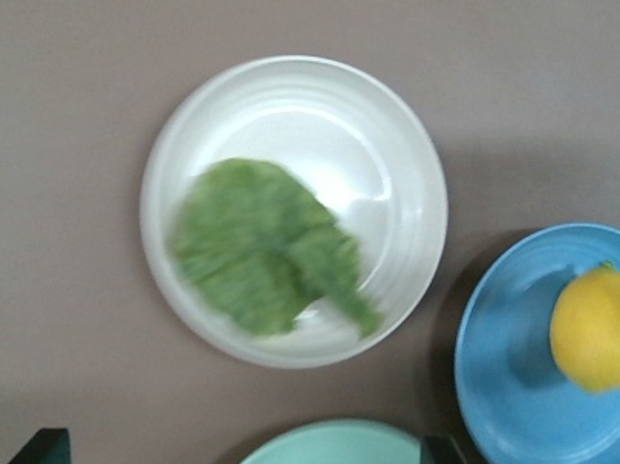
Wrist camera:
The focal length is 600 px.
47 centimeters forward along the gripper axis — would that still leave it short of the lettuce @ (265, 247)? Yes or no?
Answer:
no
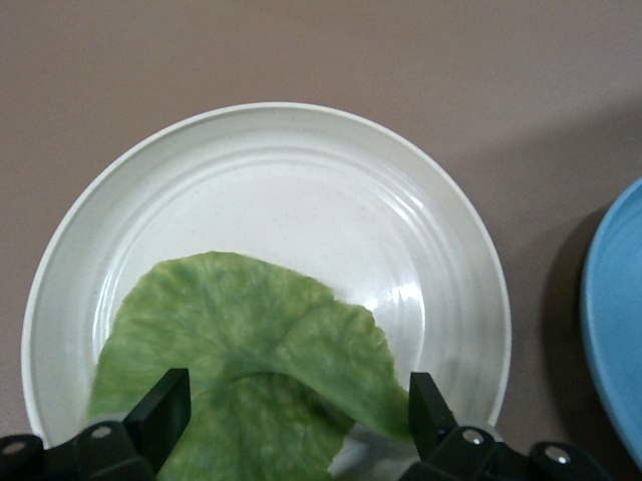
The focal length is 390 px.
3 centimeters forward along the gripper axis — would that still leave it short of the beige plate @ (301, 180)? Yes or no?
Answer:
yes
